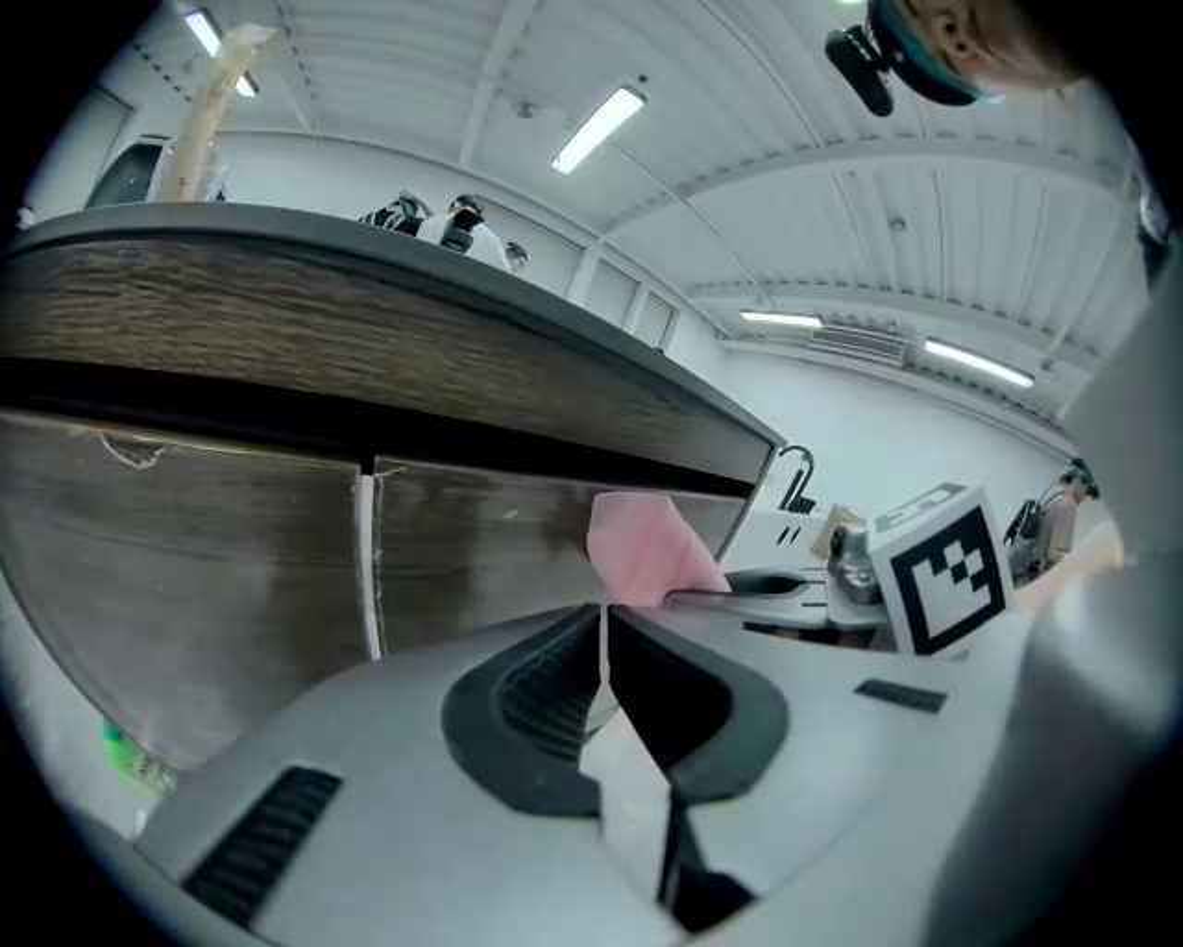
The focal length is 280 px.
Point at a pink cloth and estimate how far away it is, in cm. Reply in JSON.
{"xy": [644, 552], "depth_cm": 18.6}
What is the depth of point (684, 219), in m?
2.34
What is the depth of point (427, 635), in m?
0.16
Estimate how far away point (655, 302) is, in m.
4.00
